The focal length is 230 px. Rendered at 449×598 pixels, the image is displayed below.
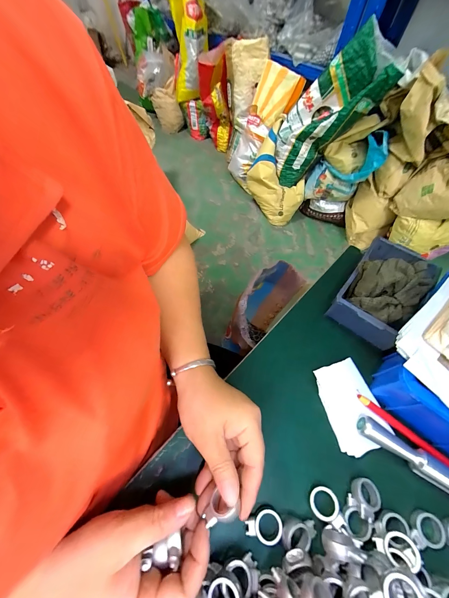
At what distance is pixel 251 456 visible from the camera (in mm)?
199

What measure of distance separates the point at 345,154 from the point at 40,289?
146.2cm

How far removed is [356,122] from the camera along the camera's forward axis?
1.072 metres

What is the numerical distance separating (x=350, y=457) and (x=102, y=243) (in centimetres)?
31.9

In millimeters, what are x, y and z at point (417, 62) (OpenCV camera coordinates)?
(778, -953, 933)

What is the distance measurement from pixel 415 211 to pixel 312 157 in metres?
0.581

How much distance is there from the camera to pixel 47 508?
162mm

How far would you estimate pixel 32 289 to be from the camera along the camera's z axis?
11.9cm

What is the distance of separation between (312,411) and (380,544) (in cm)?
11.8

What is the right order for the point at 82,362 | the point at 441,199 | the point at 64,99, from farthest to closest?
the point at 441,199, the point at 82,362, the point at 64,99

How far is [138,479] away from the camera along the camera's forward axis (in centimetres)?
23.9

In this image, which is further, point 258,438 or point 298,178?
point 298,178

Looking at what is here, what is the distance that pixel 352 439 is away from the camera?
10.19 inches

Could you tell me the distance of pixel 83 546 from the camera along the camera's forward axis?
0.551 ft

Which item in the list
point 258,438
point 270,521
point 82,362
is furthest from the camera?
point 270,521

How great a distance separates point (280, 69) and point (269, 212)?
0.705 meters

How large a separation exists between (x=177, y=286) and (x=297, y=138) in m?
1.293

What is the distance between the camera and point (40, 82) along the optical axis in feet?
0.336

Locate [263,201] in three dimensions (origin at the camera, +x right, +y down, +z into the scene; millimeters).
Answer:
(243, -602, 1432)

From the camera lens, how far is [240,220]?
4.885 feet

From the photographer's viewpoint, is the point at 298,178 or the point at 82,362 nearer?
the point at 82,362

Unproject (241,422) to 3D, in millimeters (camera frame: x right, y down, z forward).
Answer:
(15, 109, 203)

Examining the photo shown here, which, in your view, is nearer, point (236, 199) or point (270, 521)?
point (270, 521)
